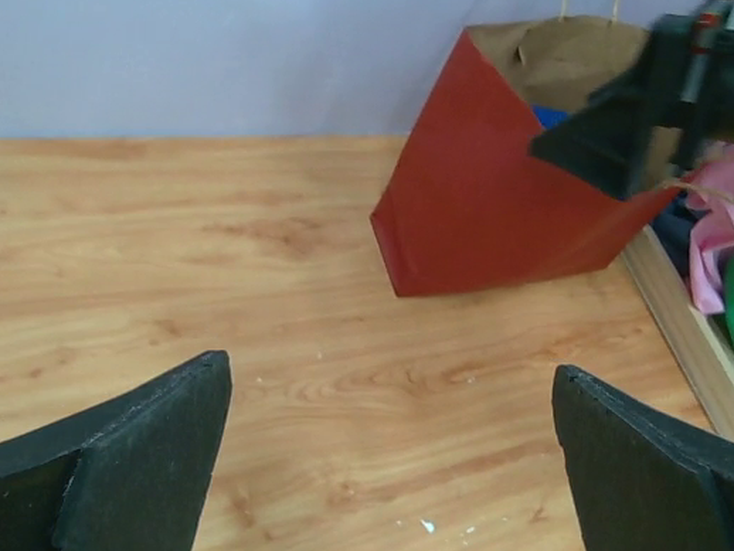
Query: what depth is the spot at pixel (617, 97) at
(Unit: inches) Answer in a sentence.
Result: The spot at pixel (617, 97) is at a depth of 12.2 in.
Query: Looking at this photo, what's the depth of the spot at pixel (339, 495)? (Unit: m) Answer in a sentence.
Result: The camera is separated from the spot at pixel (339, 495) by 0.489 m.
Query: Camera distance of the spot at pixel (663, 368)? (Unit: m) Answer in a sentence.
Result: The z-distance from the camera to the spot at pixel (663, 368) is 0.669 m.
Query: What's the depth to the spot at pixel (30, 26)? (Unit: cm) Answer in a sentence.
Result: The spot at pixel (30, 26) appears at a camera distance of 50.2 cm.
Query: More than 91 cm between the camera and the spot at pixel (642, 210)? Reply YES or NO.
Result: NO
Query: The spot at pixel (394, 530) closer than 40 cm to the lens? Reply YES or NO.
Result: NO
